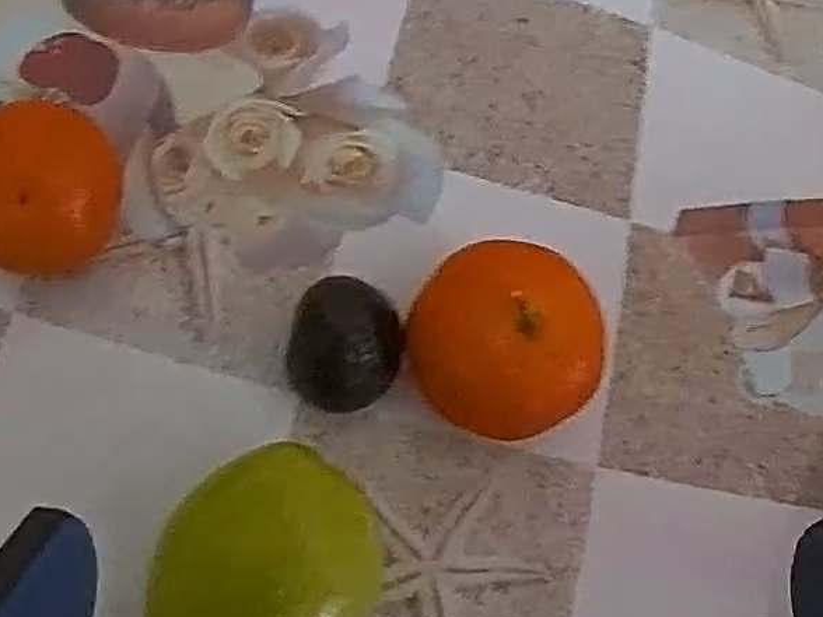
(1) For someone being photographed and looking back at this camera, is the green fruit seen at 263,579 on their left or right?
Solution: right
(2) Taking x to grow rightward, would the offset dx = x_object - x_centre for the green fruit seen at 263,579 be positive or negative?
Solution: negative
